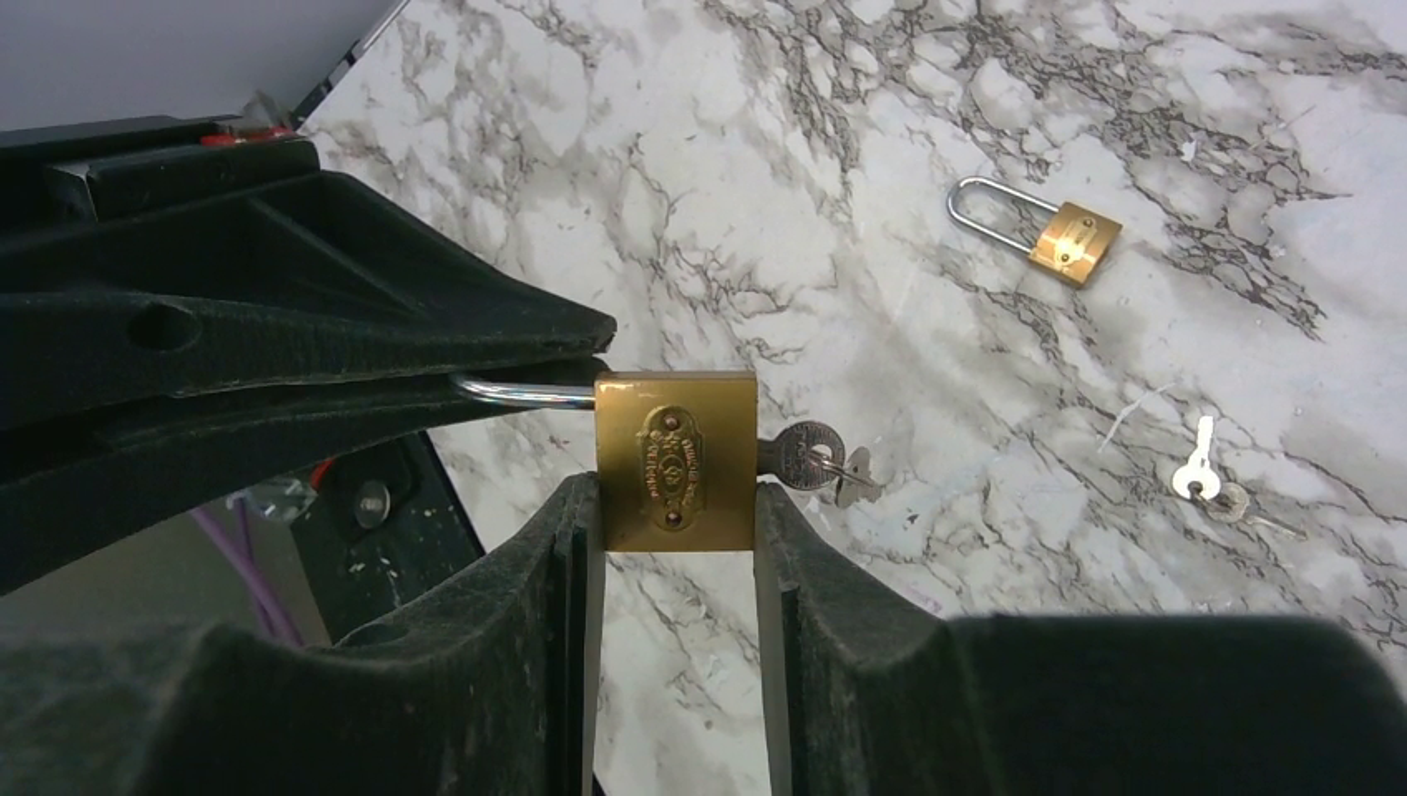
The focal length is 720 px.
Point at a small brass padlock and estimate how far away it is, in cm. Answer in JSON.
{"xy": [1077, 236], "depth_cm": 30.3}
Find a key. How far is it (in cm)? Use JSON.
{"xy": [1193, 473], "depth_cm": 28.3}
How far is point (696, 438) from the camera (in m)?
0.135
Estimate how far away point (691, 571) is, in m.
0.365
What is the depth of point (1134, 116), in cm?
31.4
